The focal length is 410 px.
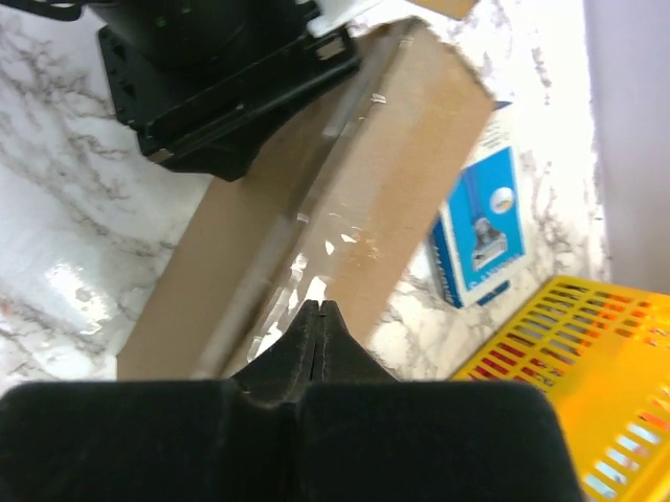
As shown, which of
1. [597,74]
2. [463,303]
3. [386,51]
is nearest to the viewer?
[386,51]

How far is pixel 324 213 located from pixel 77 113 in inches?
8.30

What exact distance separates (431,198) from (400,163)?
0.078 feet

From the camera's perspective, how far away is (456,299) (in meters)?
0.45

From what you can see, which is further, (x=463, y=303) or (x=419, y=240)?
(x=463, y=303)

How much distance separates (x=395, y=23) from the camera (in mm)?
165

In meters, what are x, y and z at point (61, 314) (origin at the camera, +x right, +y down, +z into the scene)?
(-0.202, 0.045, 0.298)

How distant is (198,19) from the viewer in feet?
0.43

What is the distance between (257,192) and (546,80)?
0.40 metres

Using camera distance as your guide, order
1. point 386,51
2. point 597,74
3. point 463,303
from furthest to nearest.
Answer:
point 597,74, point 463,303, point 386,51

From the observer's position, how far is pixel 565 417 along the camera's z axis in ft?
1.32

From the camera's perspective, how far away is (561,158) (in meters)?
0.51

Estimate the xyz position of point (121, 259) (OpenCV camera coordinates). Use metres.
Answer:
(-0.162, 0.005, 0.306)

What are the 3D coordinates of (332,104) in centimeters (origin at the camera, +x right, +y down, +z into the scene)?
(-0.2, -6.6, 18.1)

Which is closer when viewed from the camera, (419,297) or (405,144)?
(405,144)

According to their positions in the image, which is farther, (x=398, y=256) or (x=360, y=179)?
(x=398, y=256)

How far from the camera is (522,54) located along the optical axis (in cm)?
43.1

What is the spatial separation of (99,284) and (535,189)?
47.3 cm

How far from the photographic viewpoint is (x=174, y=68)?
150 millimetres

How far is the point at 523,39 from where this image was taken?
42.5cm

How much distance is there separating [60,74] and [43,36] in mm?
22

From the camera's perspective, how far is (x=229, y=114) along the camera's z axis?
164 millimetres

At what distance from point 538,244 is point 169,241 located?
447 millimetres
